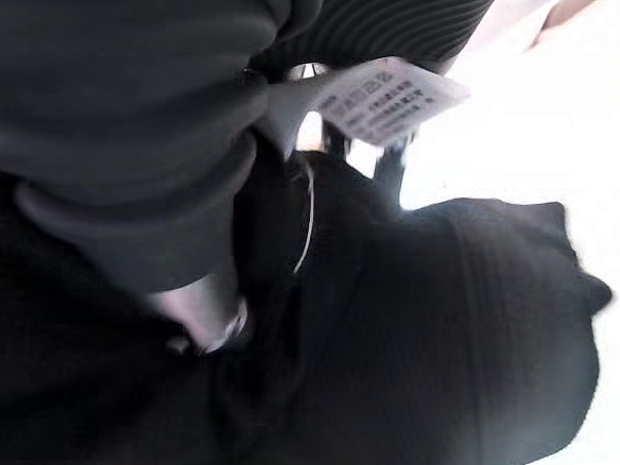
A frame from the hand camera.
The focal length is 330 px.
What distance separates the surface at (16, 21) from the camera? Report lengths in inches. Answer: Close to 2.5 in.
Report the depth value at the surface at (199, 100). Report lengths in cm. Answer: It's 7.3 cm away.
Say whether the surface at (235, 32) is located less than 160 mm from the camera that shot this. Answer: yes
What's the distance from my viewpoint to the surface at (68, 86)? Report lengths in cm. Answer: Looks like 7.7 cm.
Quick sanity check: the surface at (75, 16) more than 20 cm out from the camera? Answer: no
